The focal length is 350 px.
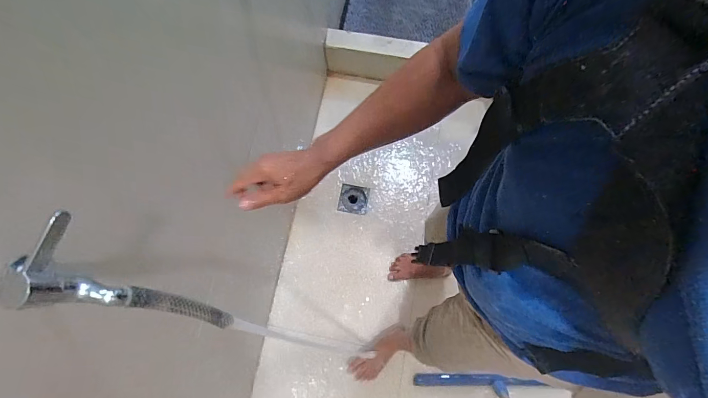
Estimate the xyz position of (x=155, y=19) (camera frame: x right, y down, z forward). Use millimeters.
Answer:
(-680, -613, 1190)

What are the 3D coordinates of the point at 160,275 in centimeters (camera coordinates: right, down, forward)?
(-66.8, 26.5, 120.3)

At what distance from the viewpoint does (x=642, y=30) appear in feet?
0.590

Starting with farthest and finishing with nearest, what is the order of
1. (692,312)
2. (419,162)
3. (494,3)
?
(419,162), (494,3), (692,312)

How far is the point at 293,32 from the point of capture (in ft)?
4.423

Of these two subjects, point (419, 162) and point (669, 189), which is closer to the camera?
point (669, 189)

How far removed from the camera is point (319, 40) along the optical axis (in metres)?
1.467

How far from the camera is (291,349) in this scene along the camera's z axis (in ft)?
4.138

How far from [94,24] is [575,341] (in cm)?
157.1

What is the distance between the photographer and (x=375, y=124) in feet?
1.591

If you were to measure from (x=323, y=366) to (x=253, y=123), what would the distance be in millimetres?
1118

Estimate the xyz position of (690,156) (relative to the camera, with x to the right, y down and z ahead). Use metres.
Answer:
(0.164, -0.021, 0.170)

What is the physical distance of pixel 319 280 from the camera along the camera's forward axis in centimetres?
135.9

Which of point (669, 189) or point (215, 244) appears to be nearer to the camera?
point (669, 189)

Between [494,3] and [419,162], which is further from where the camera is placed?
[419,162]

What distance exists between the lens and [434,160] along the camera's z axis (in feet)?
4.745

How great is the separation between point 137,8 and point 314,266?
1.076 meters

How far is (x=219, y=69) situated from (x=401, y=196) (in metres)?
0.906

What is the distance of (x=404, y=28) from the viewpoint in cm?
157.4

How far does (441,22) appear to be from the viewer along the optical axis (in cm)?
158.1

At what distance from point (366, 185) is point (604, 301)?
1192 mm

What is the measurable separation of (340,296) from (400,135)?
0.972m

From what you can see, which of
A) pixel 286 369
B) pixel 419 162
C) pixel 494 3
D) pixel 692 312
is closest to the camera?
pixel 692 312
